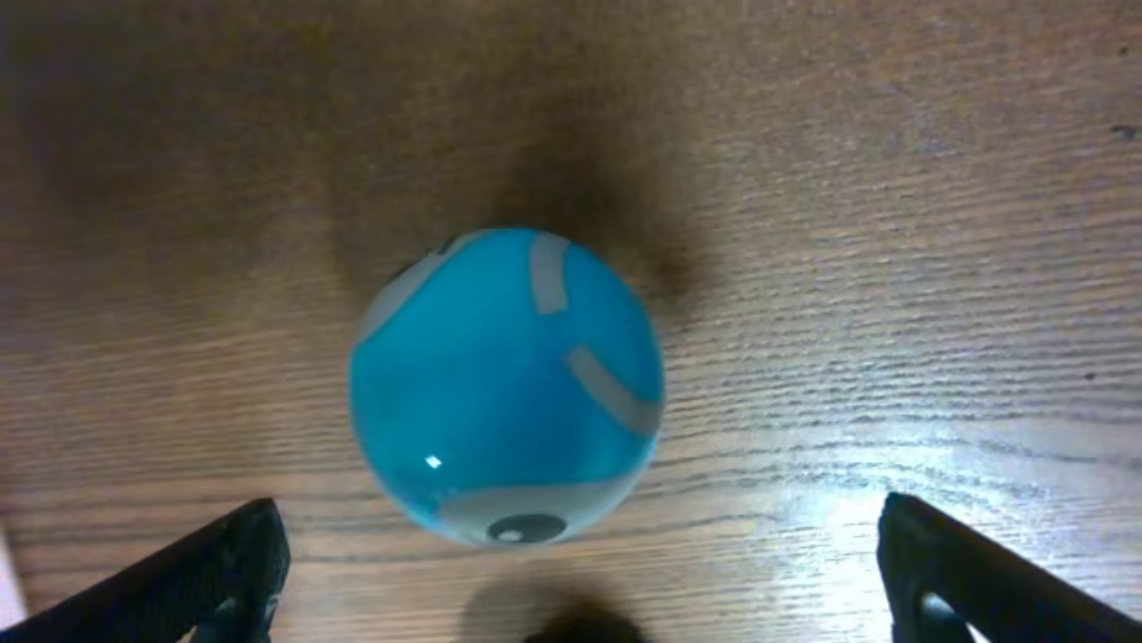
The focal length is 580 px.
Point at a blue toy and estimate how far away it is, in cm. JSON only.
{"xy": [505, 367], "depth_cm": 8.9}
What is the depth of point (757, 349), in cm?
14.1
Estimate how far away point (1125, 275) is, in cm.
13.0
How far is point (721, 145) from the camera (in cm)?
13.1
